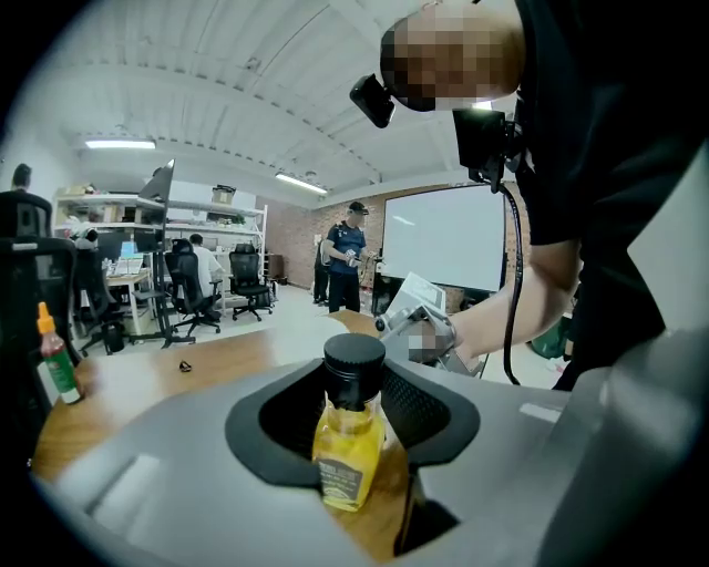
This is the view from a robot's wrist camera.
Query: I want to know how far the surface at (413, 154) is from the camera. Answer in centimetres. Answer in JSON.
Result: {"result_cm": 248}
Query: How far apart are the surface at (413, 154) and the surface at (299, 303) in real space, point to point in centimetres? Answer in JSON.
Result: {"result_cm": 365}
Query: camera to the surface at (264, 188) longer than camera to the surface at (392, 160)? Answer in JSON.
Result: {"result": true}
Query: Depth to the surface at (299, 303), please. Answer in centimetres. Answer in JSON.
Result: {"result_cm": 343}
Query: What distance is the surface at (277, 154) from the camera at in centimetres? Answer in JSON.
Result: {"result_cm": 257}
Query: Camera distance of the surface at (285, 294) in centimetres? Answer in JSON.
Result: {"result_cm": 423}
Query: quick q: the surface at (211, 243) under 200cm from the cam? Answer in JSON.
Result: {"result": false}
